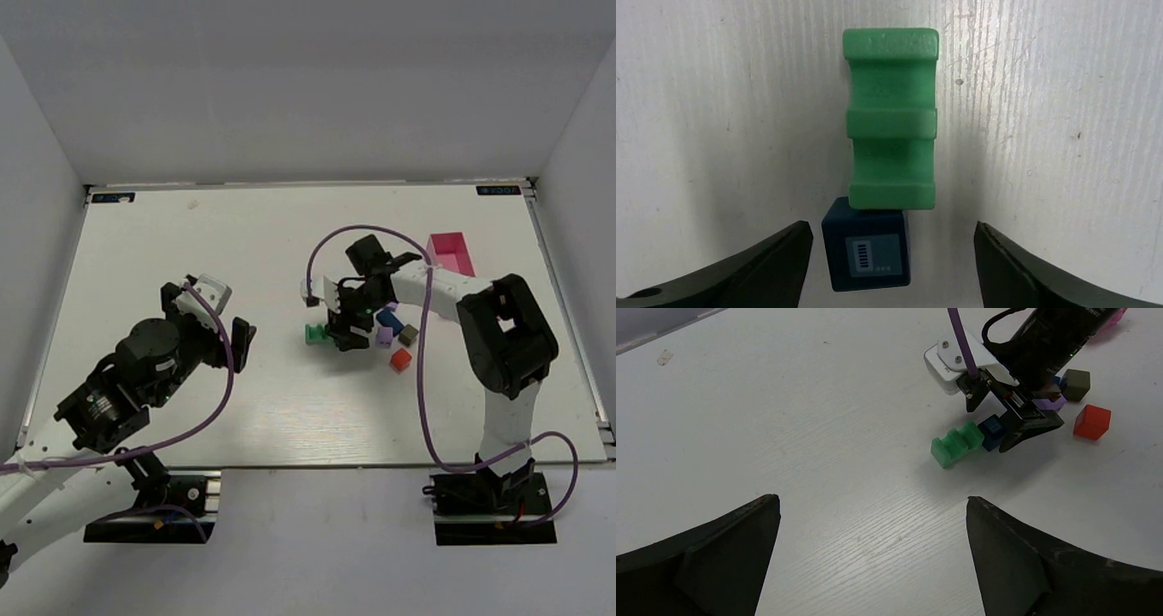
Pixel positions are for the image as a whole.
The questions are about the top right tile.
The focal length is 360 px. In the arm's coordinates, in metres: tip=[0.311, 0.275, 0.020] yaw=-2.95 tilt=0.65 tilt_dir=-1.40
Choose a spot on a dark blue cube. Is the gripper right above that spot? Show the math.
Dark blue cube: at (866, 255)
Spot straight below the gripper: (892, 231)
Offset right in the image ≈ -0.008 m
Offset up in the image ≈ -0.001 m
Image right, in the arm's axes = (cos(yaw), sin(yaw)) = (cos(-2.95), sin(-2.95)) = (-0.982, -0.190)
Image up, in the arm's axes = (-sin(yaw), cos(yaw)) = (0.190, -0.982)
Move = offset right * image right + offset up * image up = -0.008 * (-0.982, -0.190) + (-0.001) * (0.190, -0.982) = (0.008, 0.003) m
Target = tip + move = (0.311, 0.275) + (0.008, 0.003) = (0.319, 0.278) m
Length of the move = sqrt(0.008^2 + 0.003^2) = 0.009 m
Lined up (within 0.02 m)? 0.009 < 0.02, so yes
